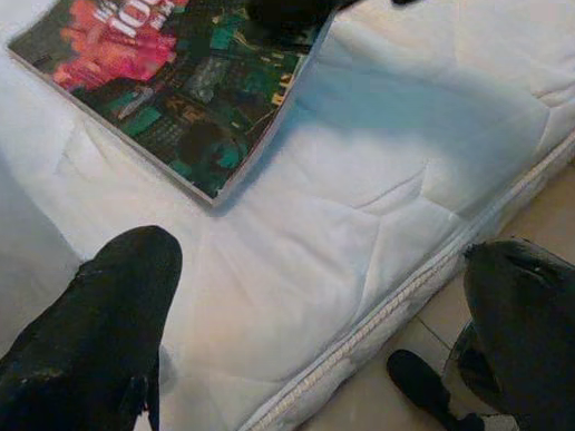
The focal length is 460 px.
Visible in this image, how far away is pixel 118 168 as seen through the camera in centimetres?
28.7

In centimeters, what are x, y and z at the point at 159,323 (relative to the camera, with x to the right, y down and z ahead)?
(-2.5, 2.2, 9.1)

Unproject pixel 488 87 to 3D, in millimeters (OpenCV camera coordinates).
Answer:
(157, -100, 358)

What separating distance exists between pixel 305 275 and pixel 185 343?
83 mm

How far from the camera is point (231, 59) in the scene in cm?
28.2

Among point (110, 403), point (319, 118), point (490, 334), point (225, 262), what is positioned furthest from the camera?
point (319, 118)

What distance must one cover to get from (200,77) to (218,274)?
12.6cm

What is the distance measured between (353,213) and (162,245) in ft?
0.726

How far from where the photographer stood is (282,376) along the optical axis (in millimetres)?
281

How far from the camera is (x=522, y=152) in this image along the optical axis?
14.32 inches

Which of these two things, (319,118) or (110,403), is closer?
(110,403)

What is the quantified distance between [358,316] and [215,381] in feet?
0.347

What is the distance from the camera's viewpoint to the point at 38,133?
29.7 cm

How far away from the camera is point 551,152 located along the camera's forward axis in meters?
0.386

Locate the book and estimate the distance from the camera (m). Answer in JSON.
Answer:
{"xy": [175, 56], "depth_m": 0.303}

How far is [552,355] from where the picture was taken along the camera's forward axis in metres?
0.074

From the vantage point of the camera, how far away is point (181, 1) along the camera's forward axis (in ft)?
1.012

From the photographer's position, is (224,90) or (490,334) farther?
(224,90)
